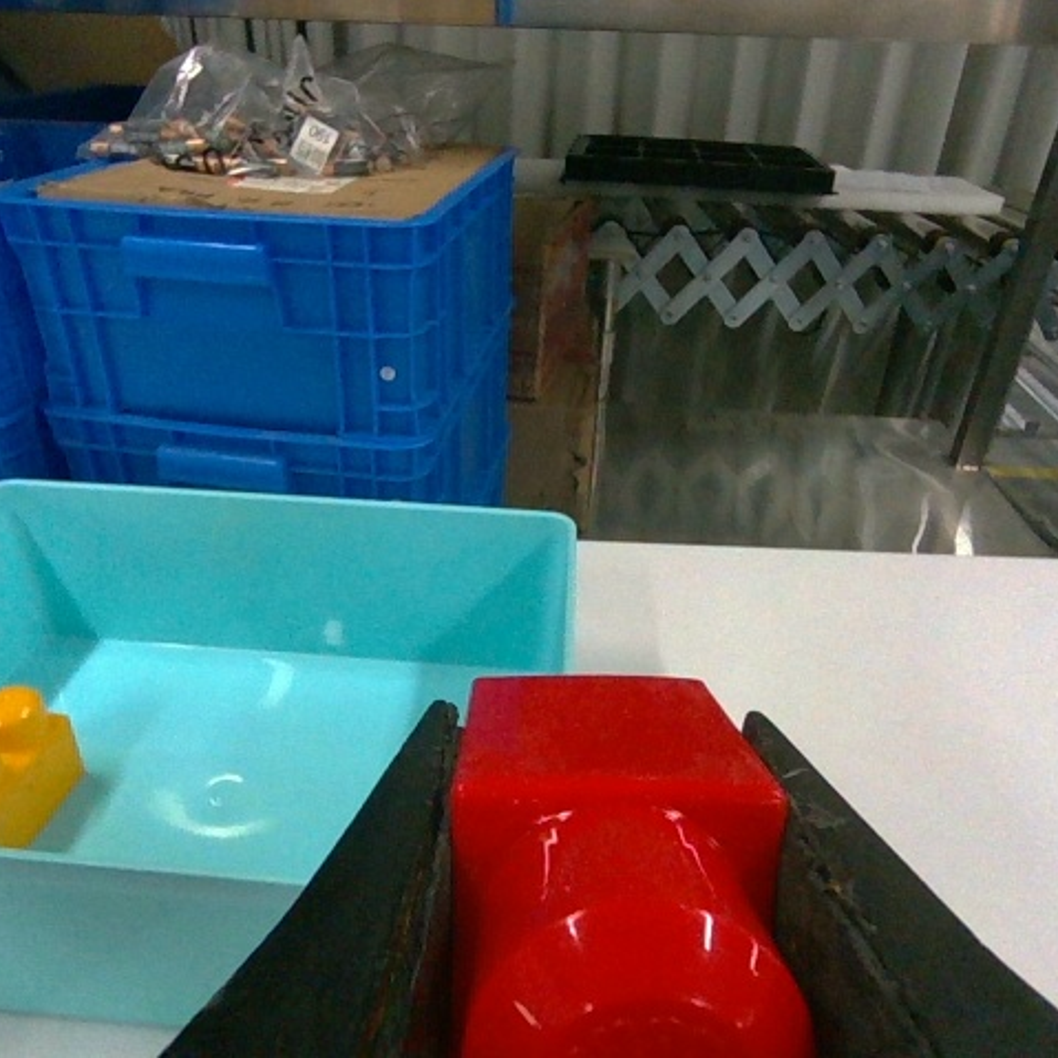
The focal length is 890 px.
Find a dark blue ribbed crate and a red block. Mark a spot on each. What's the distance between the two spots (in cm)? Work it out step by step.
Dark blue ribbed crate: pixel (297, 323), depth ≈ 62.5 cm
Red block: pixel (615, 809), depth ≈ 8.2 cm
Gap across the image ≈ 24.2 cm
Depth gap = 62.5 − 8.2 = 54.3 cm
Total distance = √(gap across the image² + depth gap²) = √(24.2² + 54.3²) = 59.4 cm
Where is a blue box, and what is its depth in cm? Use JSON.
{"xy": [241, 650], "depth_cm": 50.9}
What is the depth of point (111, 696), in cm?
47.4
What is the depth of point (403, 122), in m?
0.829
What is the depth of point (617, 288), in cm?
146.1
